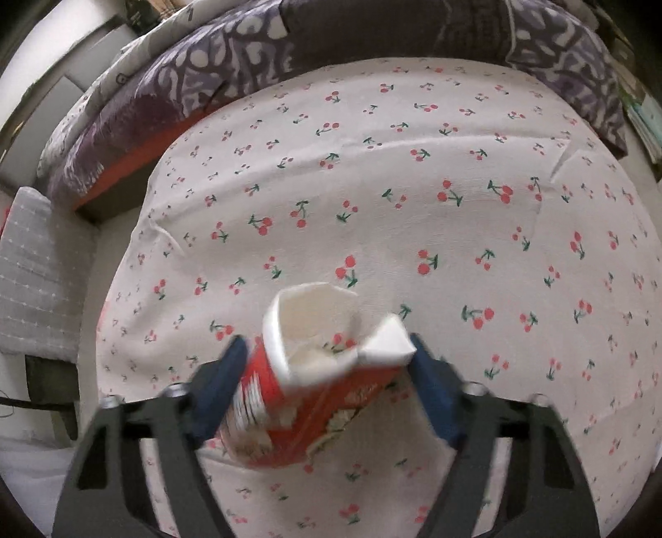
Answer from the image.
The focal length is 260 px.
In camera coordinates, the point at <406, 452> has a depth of 10.6 cm.
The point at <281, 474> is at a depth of 12.0 cm.
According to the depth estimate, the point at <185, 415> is 6.0 cm from the camera.
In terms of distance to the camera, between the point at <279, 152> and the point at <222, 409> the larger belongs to the point at <279, 152>.
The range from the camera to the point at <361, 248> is 14.2 cm.
